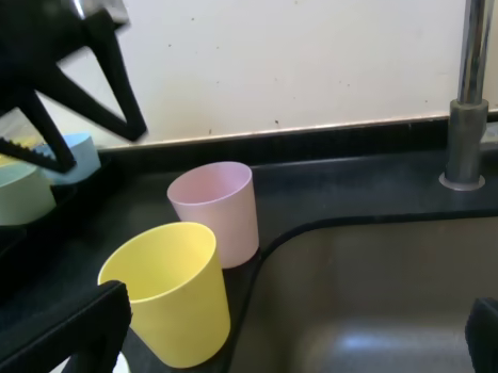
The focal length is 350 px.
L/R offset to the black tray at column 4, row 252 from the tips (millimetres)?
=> left 295 millimetres
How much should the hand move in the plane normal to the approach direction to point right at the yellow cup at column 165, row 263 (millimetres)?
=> left 105 millimetres / down 104 millimetres
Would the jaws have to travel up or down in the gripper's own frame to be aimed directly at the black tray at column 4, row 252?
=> down
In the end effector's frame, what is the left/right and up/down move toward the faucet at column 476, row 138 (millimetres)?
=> right 184 millimetres / down 54 millimetres
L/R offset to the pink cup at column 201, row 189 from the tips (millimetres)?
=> left 99 millimetres
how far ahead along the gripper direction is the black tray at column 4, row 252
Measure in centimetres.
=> 19.6 centimetres
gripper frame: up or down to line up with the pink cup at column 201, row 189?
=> down
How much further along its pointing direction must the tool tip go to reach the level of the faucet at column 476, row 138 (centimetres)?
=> 28.4 centimetres
